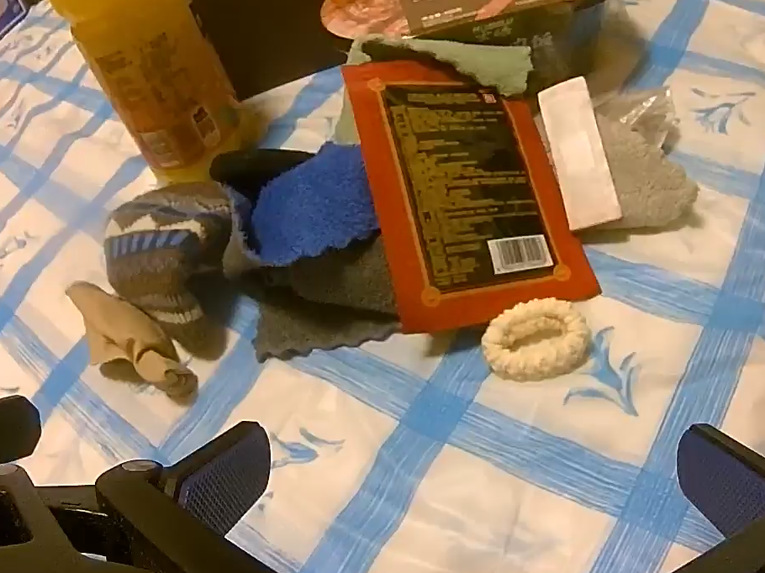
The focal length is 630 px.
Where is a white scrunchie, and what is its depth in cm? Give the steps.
Location: (533, 340)
Edges: (483, 352), (589, 327)
Apparent size = √((589 - 483)² + (352 - 327)²) = 109 px
True size ≈ 5.4 cm
Distance = focal length × true size / apparent size = 630 × 5.4 / 109 = 31.2 cm
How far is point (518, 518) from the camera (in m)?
0.27
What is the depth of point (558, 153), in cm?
35.4
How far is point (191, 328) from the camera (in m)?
0.34
